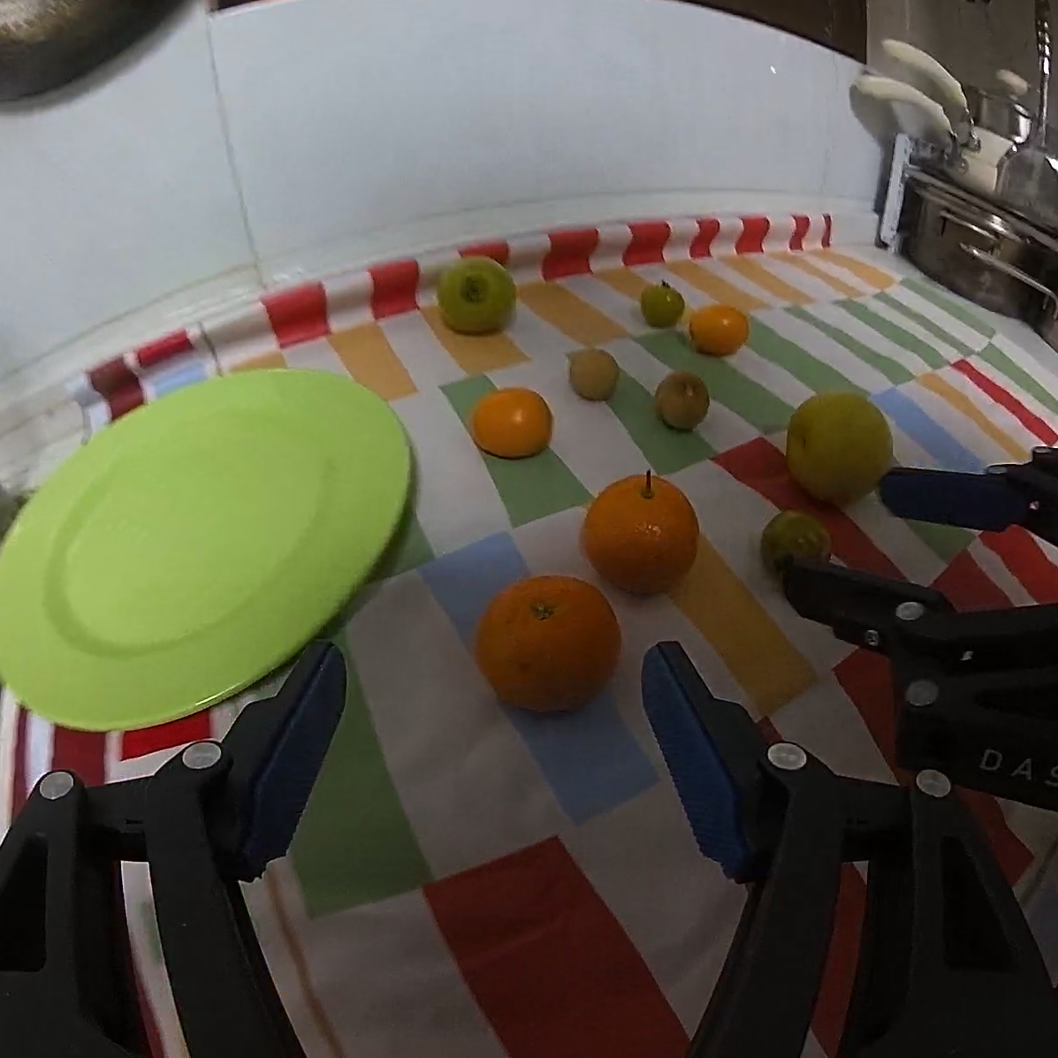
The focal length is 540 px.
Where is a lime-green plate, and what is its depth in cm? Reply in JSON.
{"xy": [222, 521], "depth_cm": 21.9}
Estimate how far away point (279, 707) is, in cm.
8.8
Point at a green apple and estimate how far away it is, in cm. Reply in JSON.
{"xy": [841, 437], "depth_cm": 18.5}
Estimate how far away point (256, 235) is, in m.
0.305
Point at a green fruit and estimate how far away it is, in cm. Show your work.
Location: (477, 285)
Edges: (437, 295), (515, 295)
Size in pixels = 515 - 437 = 78 px
True size: about 4.7 cm
Distance = focal length * true size / size in pixels = 540 * 4.7 / 78 = 32.5 cm
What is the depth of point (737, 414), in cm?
25.9
